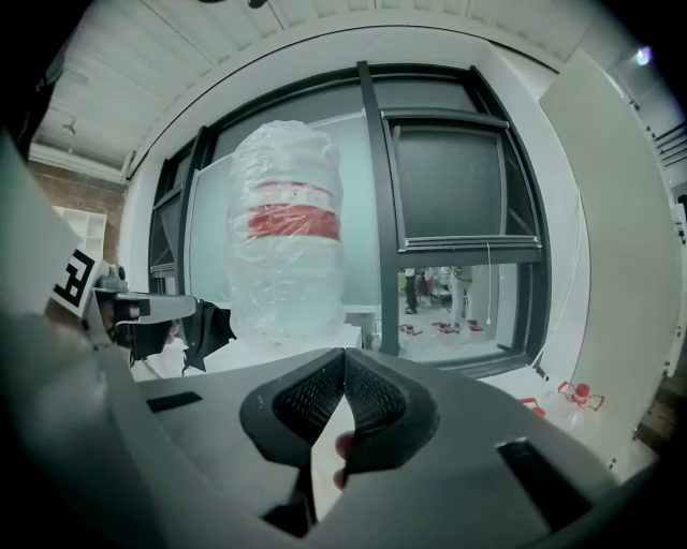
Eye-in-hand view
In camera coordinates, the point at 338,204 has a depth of 0.334 m.
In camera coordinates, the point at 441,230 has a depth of 0.811 m.
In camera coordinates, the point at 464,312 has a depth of 0.945 m.
